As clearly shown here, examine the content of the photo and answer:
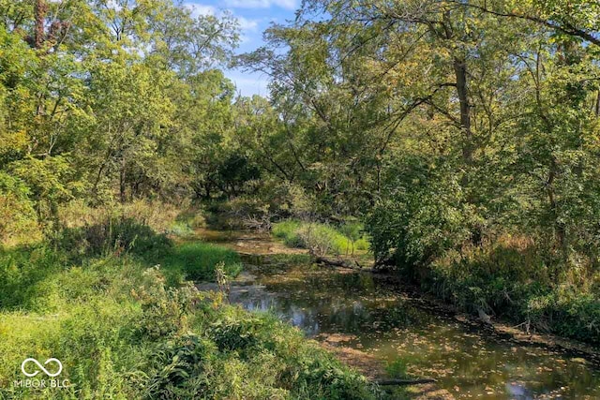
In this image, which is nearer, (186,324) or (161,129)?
(186,324)

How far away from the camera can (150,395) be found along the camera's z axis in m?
4.28

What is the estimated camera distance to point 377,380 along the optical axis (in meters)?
6.27

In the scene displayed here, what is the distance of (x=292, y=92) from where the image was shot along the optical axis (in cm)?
2328

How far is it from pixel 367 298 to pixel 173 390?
326 inches

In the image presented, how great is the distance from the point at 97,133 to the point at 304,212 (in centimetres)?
1042

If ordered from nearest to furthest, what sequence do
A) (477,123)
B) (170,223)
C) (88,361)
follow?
(88,361) < (477,123) < (170,223)

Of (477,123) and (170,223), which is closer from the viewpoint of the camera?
(477,123)

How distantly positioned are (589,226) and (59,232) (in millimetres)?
13452

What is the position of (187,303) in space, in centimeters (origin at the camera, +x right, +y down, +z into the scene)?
(-177, 165, 638)

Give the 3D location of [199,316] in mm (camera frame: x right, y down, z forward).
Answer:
(-1802, 2078, 7207)

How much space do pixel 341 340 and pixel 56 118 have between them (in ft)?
40.6

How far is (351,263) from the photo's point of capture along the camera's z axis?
15742 millimetres

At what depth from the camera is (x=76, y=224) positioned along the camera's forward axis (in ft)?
40.9

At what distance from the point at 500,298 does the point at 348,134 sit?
8.69m

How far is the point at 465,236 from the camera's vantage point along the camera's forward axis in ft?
36.6

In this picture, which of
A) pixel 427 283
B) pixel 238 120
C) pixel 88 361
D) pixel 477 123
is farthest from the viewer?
pixel 238 120

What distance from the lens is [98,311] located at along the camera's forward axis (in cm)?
665

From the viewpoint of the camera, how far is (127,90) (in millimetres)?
15922

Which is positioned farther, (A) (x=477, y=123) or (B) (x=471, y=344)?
(A) (x=477, y=123)

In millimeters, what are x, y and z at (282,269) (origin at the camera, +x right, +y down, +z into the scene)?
(-661, 2644, 15367)

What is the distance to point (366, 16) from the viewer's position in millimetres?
9070

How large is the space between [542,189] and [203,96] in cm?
2416
